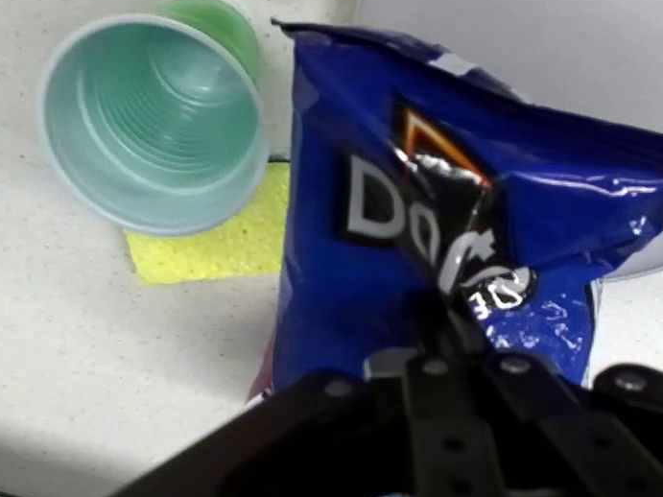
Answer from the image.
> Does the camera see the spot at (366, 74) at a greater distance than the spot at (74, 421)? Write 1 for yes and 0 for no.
0
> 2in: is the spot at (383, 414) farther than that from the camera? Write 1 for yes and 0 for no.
1
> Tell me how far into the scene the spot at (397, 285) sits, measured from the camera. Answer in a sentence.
The distance between the lens and the spot at (397, 285) is 6.5in.
